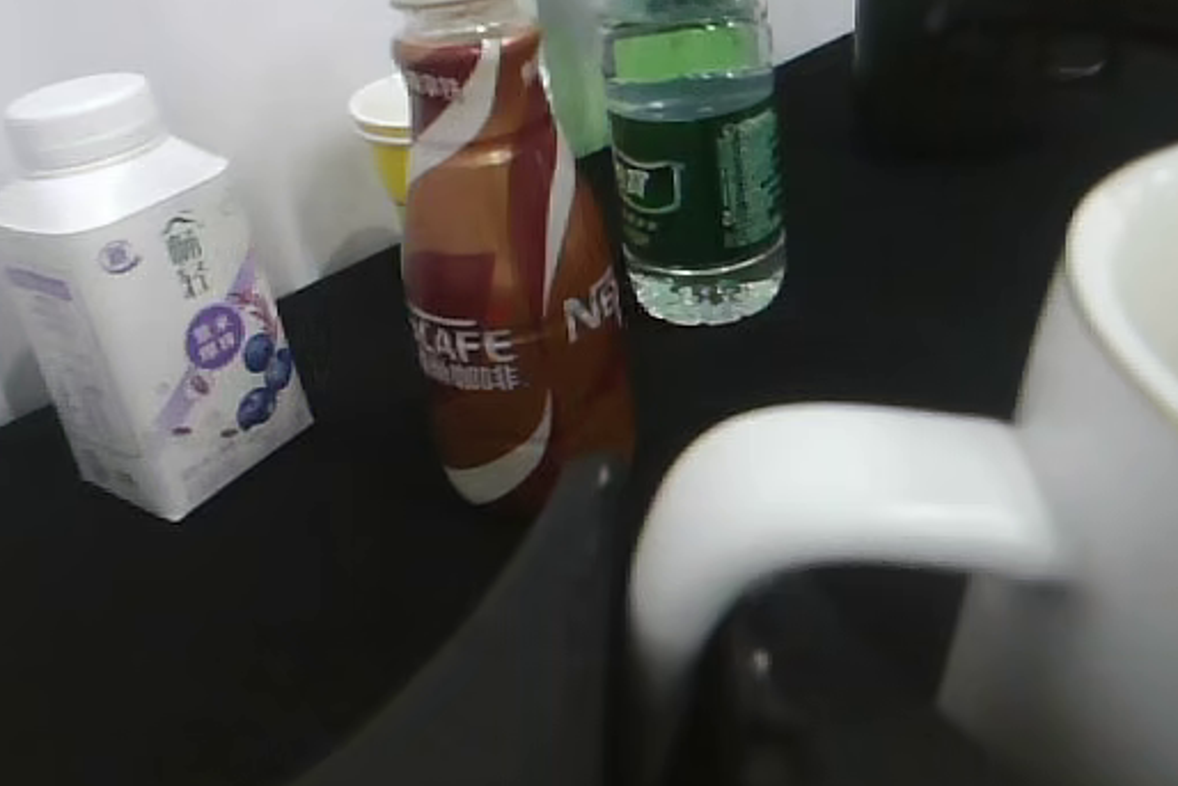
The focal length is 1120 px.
distance between the small carton located at (143, 292) and the yellow cup located at (379, 122):
4.2 inches
longest extent of the small carton located at (143, 292):
5.0 inches
breadth of the small carton located at (143, 292):
2.8 inches
